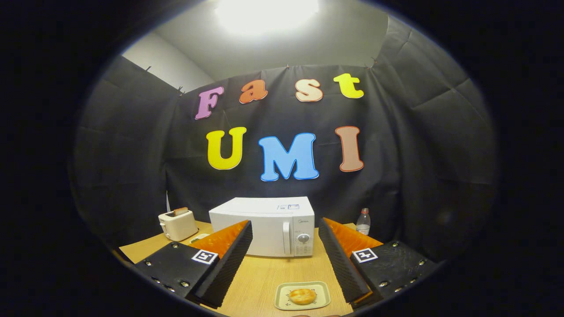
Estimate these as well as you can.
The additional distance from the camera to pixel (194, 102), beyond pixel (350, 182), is 0.211 m.
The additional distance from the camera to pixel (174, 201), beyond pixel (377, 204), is 0.195 m.
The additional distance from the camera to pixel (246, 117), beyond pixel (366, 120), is 0.130 m.
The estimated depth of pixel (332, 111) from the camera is 0.806 m.
